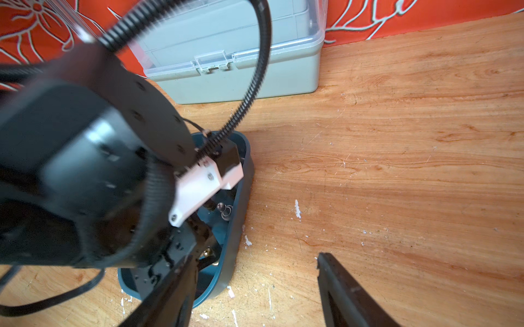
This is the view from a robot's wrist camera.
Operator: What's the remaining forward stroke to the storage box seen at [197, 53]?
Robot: Approximately 15.1 in.
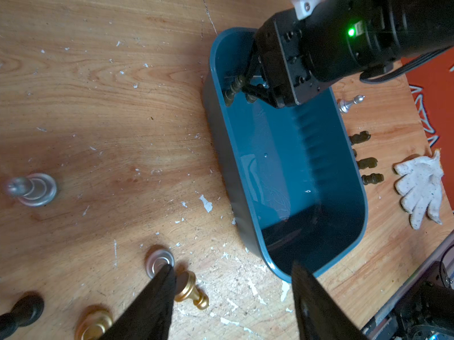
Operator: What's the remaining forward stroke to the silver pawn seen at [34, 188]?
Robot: Approximately 2.3 in.
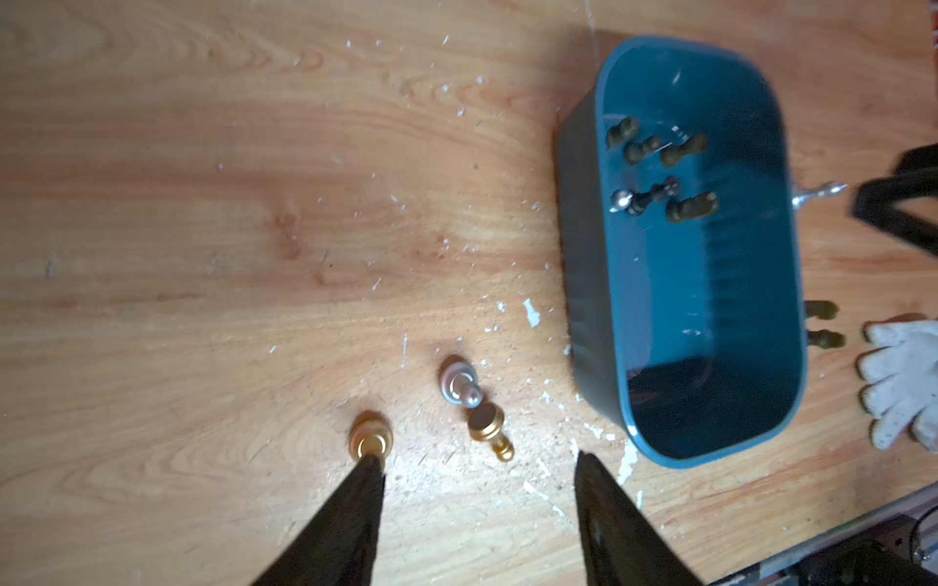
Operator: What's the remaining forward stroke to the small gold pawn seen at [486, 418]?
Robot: Approximately 3.4 in.
